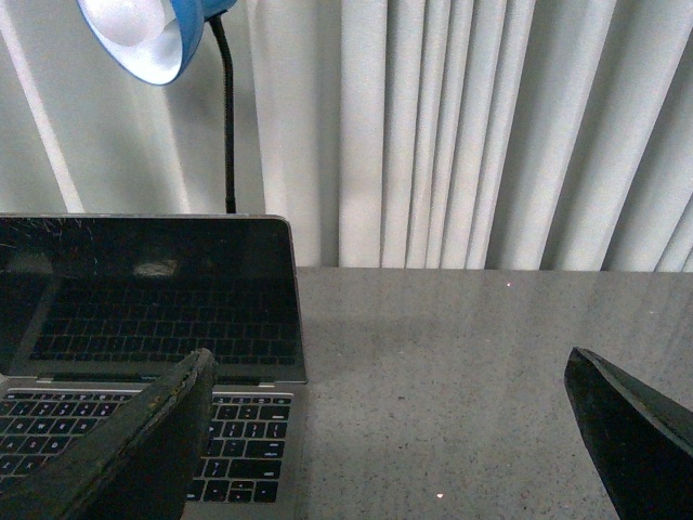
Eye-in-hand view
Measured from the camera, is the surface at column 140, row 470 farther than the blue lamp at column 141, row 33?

No.

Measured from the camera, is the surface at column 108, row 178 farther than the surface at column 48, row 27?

Yes.

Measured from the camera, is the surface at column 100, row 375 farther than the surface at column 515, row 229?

No.

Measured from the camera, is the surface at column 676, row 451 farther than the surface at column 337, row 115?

No.

